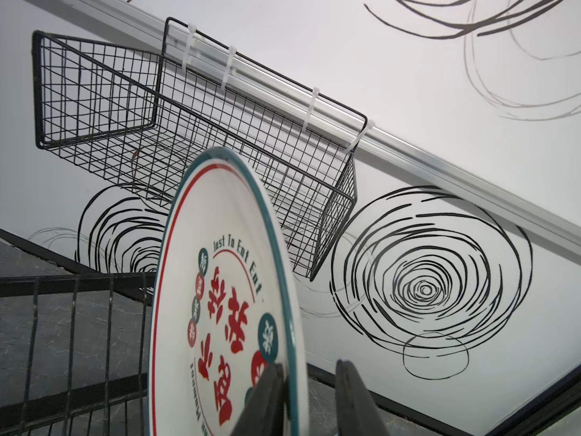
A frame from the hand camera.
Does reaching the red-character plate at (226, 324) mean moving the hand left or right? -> left
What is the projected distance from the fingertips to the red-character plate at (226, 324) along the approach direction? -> approximately 0.038 metres
